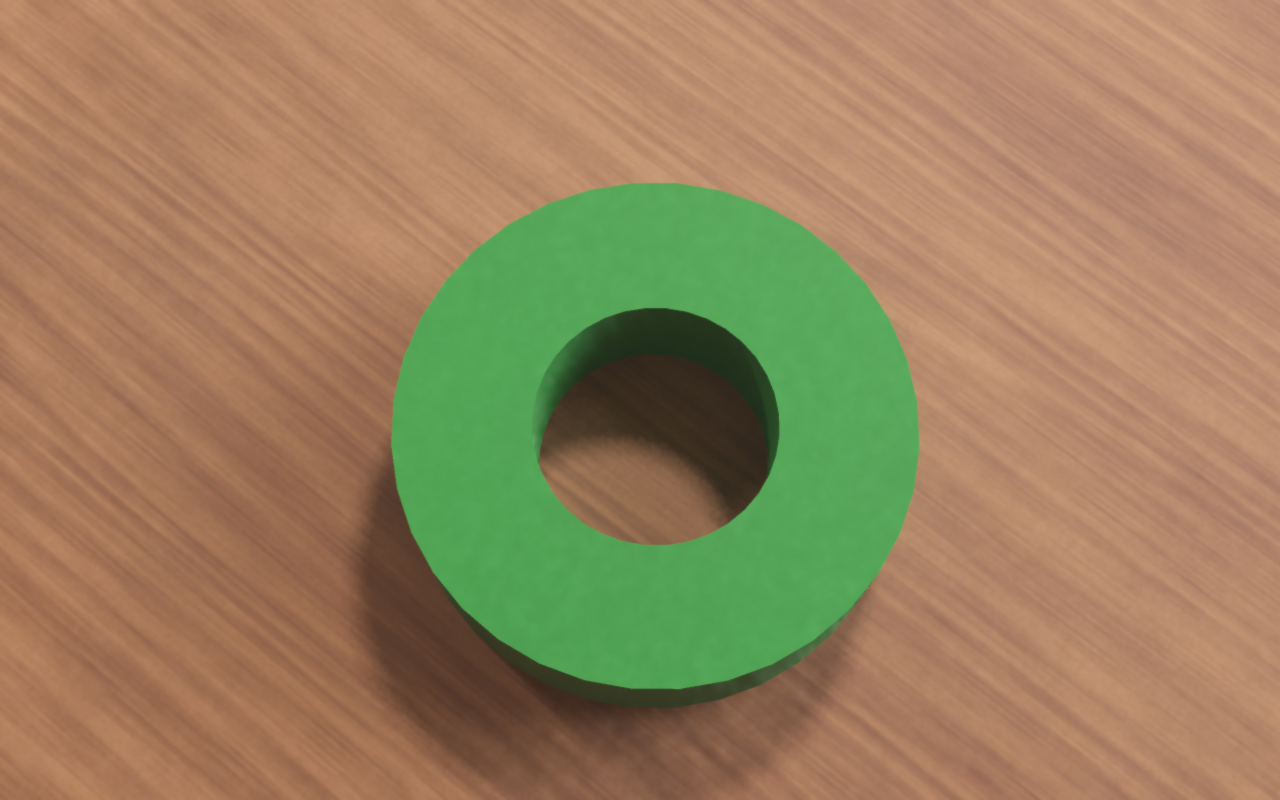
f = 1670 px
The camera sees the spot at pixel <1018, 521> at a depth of 23.2 centimetres.
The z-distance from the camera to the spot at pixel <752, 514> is 21.2 centimetres.
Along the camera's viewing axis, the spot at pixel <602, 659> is 20.7 centimetres out.
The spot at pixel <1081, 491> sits 23.3 centimetres from the camera.
